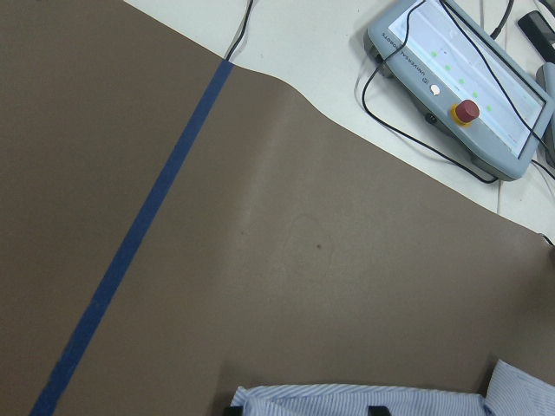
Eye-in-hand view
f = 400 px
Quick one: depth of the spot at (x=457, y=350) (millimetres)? 319
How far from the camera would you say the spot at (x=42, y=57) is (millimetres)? 267
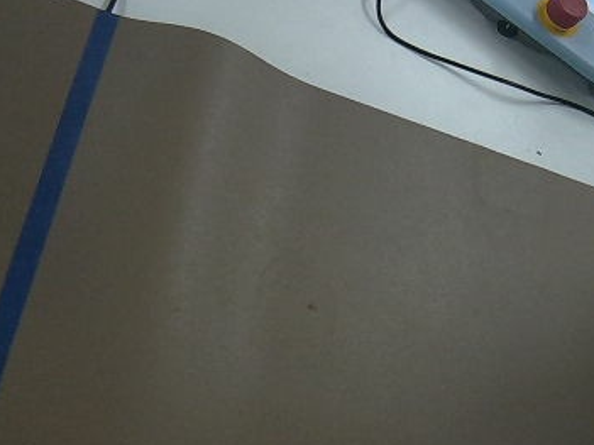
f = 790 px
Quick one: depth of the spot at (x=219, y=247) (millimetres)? 348
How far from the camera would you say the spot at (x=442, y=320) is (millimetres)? 371
